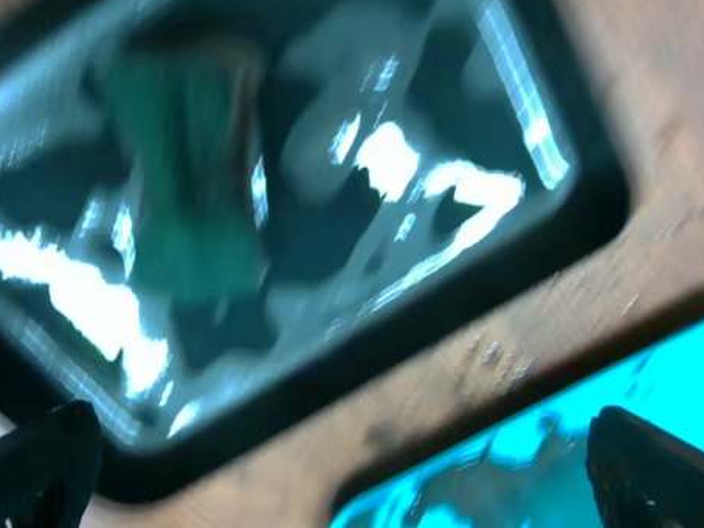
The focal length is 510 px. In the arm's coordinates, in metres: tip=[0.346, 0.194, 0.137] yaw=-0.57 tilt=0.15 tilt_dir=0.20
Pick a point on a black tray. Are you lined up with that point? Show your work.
Black tray: pixel (255, 365)
Where the gripper would land: (310, 217)
Gap right in the picture ≈ -0.029 m
Gap up in the picture ≈ -0.075 m
Picture right, in the arm's axes = (cos(yaw), sin(yaw)) = (cos(-0.57), sin(-0.57)) = (0.842, -0.540)
Picture up, in the arm's axes = (-sin(yaw), cos(yaw)) = (0.540, 0.842)
Move = gap right × picture right + gap up × picture up = -0.029 × (0.842, -0.540) + (-0.075) × (0.540, 0.842) = (-0.065, -0.047) m
New position = tip + move = (0.346, 0.194) + (-0.065, -0.047) = (0.281, 0.147) m
Distance to move = √((-0.065)² + (-0.047)²) = 0.080 m
Lined up (within 0.02 m)? 0.080 ≥ 0.02, so no
